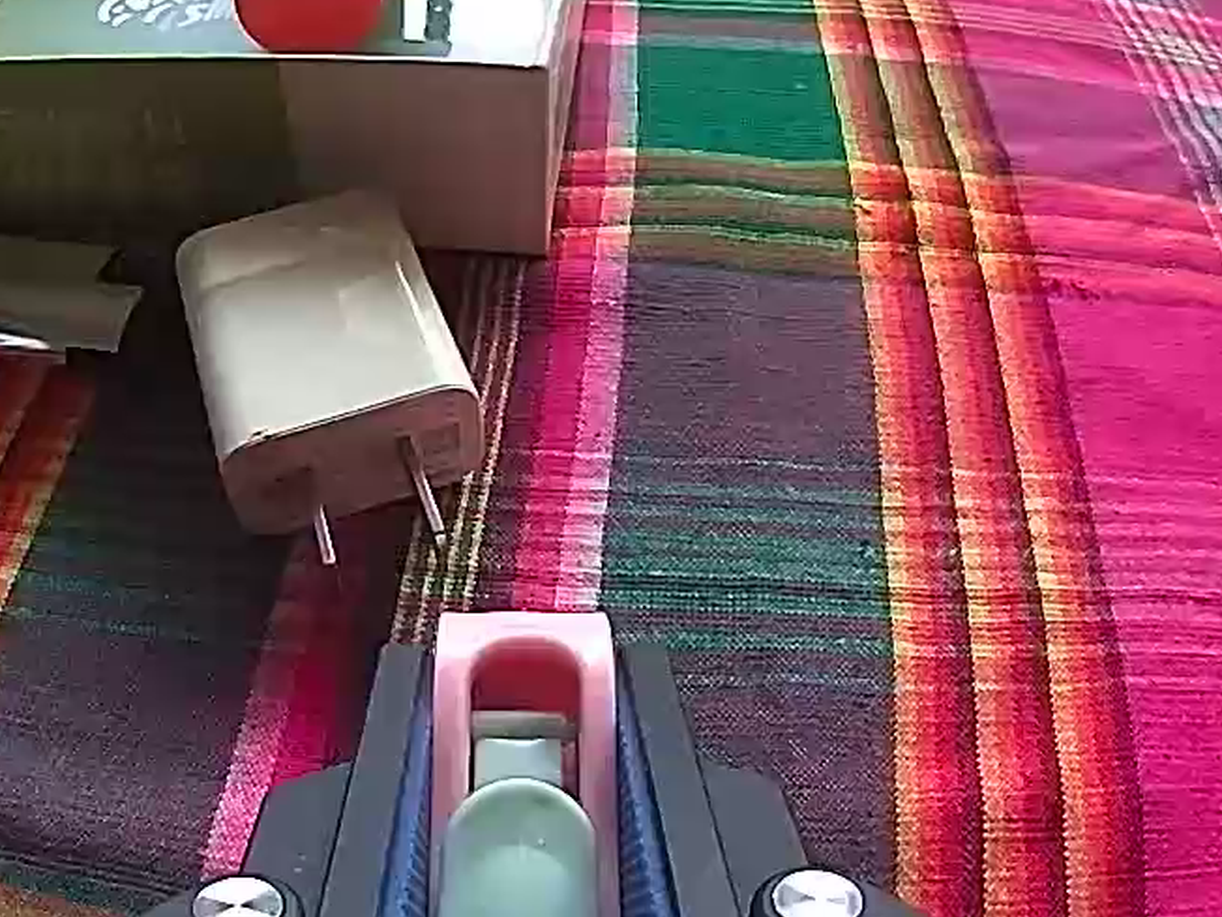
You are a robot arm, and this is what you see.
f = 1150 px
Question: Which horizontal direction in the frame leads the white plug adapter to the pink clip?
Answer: right

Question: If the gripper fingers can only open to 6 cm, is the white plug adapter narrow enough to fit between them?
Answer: yes

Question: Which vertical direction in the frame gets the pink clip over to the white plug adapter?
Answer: up

